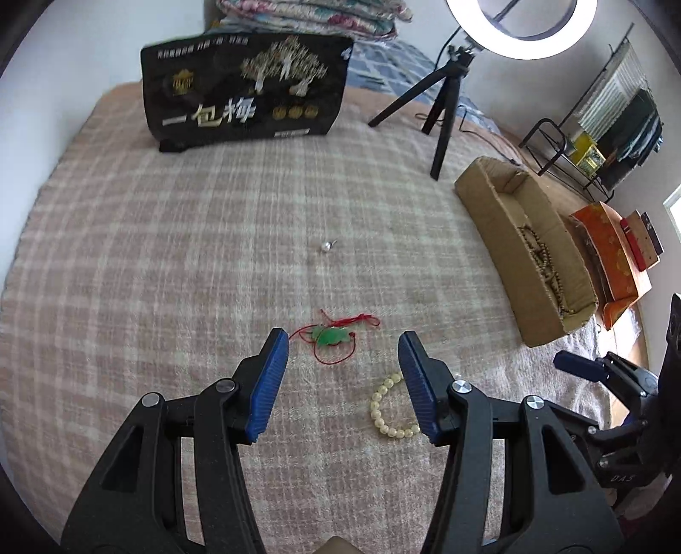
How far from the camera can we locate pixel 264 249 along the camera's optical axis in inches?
8.82

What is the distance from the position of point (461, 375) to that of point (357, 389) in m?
0.10

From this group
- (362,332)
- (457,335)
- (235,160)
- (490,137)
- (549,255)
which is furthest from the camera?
(490,137)

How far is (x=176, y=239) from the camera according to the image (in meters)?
0.20

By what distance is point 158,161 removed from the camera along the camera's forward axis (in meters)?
0.23

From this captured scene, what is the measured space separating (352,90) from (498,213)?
1.176 feet

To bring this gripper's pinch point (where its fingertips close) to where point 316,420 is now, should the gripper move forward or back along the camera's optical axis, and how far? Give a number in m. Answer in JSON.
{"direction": "forward", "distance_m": 0.041}

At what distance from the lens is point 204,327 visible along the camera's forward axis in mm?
179

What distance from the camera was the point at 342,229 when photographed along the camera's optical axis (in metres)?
0.26

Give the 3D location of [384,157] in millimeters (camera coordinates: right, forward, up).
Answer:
(59, 336, 154)

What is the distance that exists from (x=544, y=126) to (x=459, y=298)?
216.0 centimetres

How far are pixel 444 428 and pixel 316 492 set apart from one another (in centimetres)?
15.4

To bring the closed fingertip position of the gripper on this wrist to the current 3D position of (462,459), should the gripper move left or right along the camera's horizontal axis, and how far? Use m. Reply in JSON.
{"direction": "right", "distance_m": 0.029}

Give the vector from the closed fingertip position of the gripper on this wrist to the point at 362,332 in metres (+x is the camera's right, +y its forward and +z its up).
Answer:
(0.018, 0.082, -0.018)

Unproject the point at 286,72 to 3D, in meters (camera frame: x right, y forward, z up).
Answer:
(-0.061, 0.224, 0.215)

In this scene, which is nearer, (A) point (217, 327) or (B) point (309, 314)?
(A) point (217, 327)

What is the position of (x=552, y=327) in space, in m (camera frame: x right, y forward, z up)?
(0.232, 0.213, -0.065)

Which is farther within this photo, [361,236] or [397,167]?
[397,167]

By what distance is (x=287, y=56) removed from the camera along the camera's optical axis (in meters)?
0.20

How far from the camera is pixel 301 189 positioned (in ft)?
0.88

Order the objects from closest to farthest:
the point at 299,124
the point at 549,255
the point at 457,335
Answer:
the point at 457,335, the point at 299,124, the point at 549,255

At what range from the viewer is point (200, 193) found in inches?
9.08

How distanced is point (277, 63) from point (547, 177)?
211.9 cm

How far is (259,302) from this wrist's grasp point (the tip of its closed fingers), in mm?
96

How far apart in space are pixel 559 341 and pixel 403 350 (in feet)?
1.14

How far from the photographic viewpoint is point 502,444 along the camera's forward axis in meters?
0.19

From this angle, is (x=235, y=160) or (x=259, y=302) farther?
(x=235, y=160)
